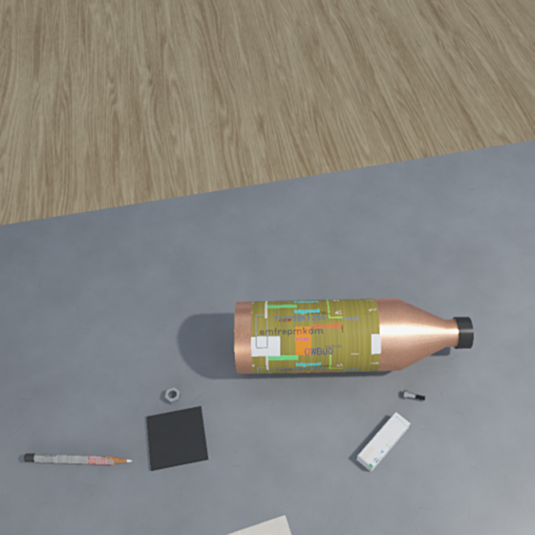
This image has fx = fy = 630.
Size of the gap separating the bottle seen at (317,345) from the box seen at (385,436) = 3.7 centimetres
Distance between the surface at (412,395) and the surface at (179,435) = 21.7 centimetres
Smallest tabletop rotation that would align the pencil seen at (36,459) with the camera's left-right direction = 3°
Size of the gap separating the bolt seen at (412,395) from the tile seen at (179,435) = 18.6 centimetres
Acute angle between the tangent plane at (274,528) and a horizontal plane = 0°
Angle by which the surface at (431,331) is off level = 37°
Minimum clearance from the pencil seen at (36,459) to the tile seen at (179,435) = 1.6 centimetres
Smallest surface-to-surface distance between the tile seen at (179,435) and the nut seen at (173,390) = 0.8 centimetres
